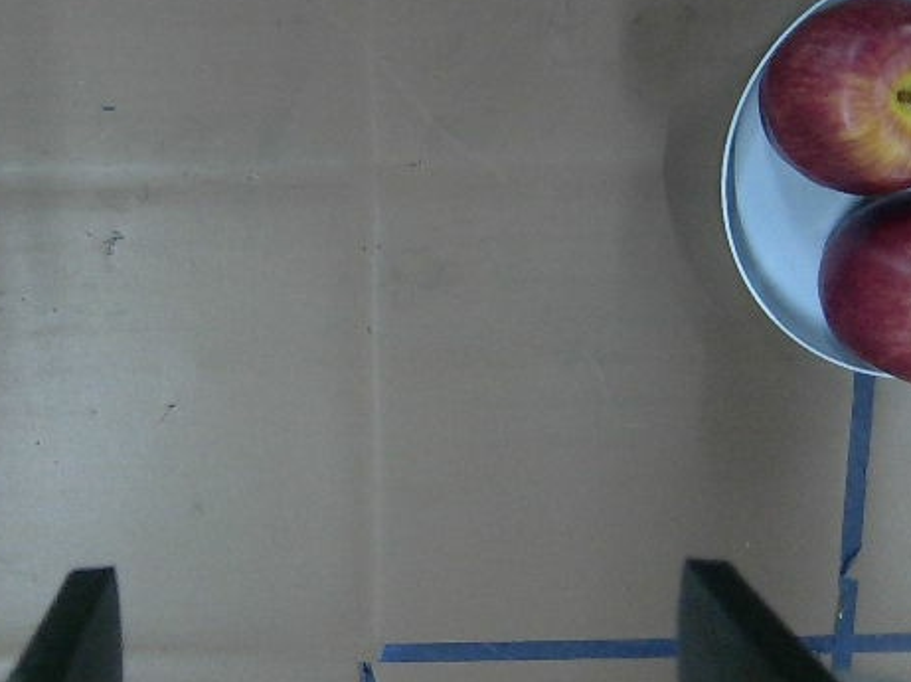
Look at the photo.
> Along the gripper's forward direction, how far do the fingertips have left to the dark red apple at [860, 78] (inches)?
About 7.6 inches.
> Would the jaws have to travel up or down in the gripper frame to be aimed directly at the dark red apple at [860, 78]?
Up.
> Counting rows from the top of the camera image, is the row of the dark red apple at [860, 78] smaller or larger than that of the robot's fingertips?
Smaller.
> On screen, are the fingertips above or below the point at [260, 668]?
Above.
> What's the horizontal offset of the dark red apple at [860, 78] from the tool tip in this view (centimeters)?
18.5 centimeters to the right.
